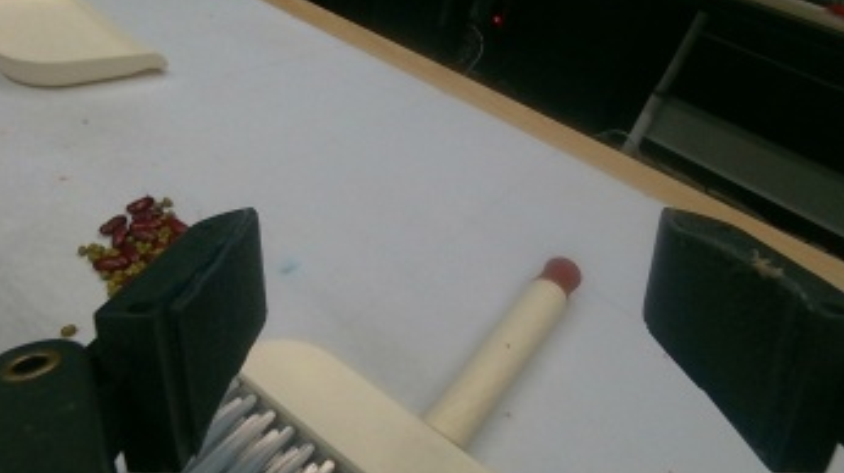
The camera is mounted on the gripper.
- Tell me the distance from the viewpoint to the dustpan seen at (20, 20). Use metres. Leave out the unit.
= 0.421
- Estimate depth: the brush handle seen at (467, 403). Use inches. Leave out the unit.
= 8.3
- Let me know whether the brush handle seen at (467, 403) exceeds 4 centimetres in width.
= no
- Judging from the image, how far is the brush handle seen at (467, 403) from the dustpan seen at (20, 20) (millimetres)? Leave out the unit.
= 460
